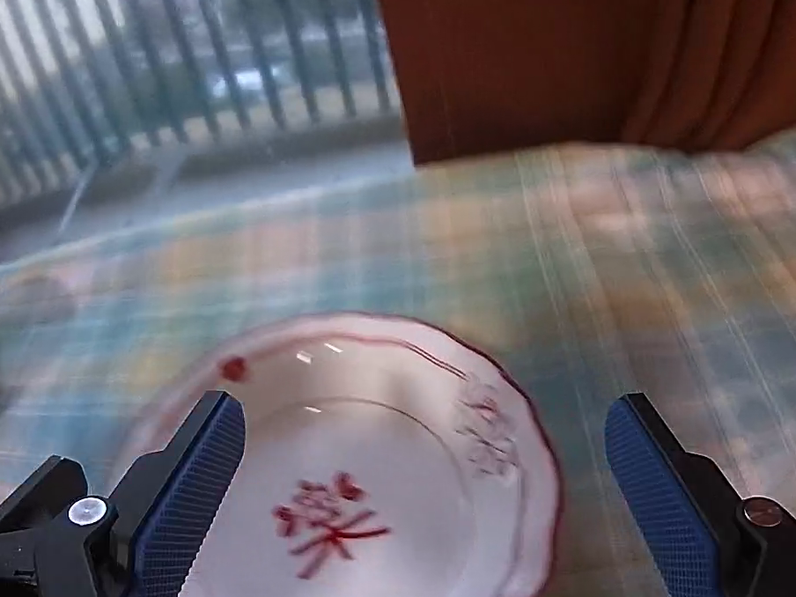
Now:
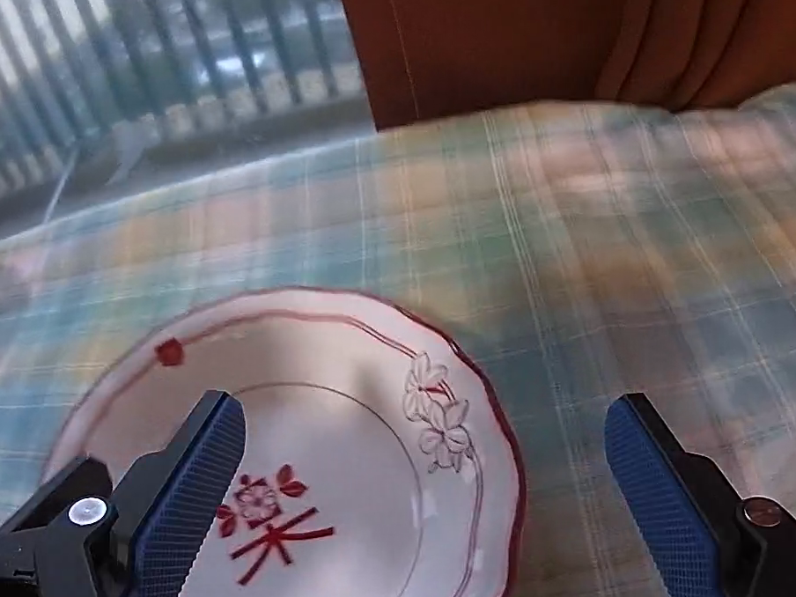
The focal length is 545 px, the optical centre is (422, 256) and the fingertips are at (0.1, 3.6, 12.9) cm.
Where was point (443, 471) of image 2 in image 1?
[489, 477]
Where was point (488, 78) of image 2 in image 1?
[520, 118]
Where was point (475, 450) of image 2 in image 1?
[518, 459]
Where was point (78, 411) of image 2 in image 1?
[140, 422]
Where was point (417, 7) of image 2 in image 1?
[457, 49]
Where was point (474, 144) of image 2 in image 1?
[508, 183]
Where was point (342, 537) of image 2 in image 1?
[398, 535]
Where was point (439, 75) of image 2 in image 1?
[475, 113]
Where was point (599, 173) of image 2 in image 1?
[622, 212]
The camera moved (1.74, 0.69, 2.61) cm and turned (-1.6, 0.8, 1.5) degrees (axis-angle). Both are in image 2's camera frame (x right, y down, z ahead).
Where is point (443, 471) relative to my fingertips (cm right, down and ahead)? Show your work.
Match in image 1: (489, 477)
Lens distortion: too large to triangulate
Depth by eye ~ 16.1 cm
Right of the camera ~ 0.6 cm
Down from the camera ~ 6.7 cm
From the fingertips = (right, down, depth) - fingertips = (0.6, 6.7, 16.1) - (0.1, 3.6, 12.9) = (0.5, 3.1, 3.2) cm
Between the fingers? no
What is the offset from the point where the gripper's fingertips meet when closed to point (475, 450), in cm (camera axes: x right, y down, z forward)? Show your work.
Match in image 1: (518, 459)
Lens distortion: too large to triangulate
Depth by eye ~ 15.4 cm
Right of the camera ~ 1.6 cm
Down from the camera ~ 5.7 cm
From the fingertips = (right, down, depth) - fingertips = (1.6, 5.7, 15.4) - (0.1, 3.6, 12.9) = (1.5, 2.1, 2.5) cm
Between the fingers? no
